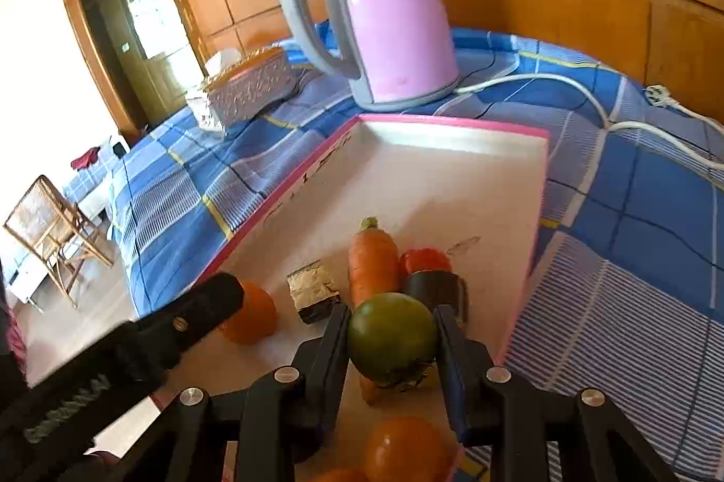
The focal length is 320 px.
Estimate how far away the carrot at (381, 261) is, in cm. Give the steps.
Actual size ≈ 2.9 cm
Opposite edges: (348, 263), (400, 260)
Apparent size = √((400 − 348)² + (263 − 260)²) = 52 px
Depth = focal length × actual size ÷ apparent size = 320 × 2.9 ÷ 52 = 17.8 cm
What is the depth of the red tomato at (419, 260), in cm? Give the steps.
Actual size ≈ 2.6 cm
Opposite edges: (402, 262), (449, 259)
Apparent size = √((449 − 402)² + (262 − 259)²) = 47 px
Depth = focal length × actual size ÷ apparent size = 320 × 2.6 ÷ 47 = 17.7 cm
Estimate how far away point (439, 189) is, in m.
0.248
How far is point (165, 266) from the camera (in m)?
0.255
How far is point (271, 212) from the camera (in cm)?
24.0
